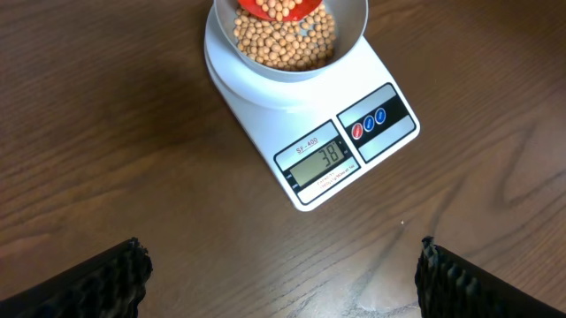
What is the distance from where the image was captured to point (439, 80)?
1.041 feet

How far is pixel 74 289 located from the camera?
66 millimetres

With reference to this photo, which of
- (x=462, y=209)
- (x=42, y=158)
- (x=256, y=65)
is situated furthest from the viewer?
(x=462, y=209)

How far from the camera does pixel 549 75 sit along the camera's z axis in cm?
33.3

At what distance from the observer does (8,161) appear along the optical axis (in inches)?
10.20

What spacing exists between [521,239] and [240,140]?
0.31m

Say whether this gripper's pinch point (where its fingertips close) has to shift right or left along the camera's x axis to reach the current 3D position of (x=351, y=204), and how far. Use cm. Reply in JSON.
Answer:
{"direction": "right", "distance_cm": 6.7}

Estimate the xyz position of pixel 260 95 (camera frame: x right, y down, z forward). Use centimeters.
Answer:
(-2.2, -5.6, 25.4)

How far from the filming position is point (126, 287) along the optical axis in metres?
0.09

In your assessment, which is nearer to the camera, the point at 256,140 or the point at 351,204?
the point at 256,140

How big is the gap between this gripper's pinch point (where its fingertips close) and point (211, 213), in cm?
18.9

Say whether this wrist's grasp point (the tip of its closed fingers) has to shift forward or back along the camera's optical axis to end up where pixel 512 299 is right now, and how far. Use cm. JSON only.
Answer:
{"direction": "back", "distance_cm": 3.3}

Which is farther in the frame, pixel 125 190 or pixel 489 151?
pixel 489 151

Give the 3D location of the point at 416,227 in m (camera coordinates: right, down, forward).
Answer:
(0.132, 0.069, 0.289)

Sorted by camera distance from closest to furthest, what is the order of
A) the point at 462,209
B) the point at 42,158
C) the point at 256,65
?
1. the point at 256,65
2. the point at 42,158
3. the point at 462,209

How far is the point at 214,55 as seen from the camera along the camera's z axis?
0.828 feet

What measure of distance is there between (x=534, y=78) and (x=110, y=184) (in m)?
0.47

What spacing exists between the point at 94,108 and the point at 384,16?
32.0 cm

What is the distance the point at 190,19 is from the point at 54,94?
15.0 cm

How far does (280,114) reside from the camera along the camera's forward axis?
267 millimetres

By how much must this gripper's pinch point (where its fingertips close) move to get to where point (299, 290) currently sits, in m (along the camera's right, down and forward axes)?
(0.014, 0.089, 0.173)

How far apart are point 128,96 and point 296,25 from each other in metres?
0.17

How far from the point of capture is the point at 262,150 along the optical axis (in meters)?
0.26

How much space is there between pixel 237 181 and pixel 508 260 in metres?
0.29

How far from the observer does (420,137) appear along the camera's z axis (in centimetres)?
30.4

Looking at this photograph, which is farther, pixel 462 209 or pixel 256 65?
pixel 462 209

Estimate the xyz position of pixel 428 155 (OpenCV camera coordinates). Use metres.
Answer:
(0.151, -0.005, 0.302)
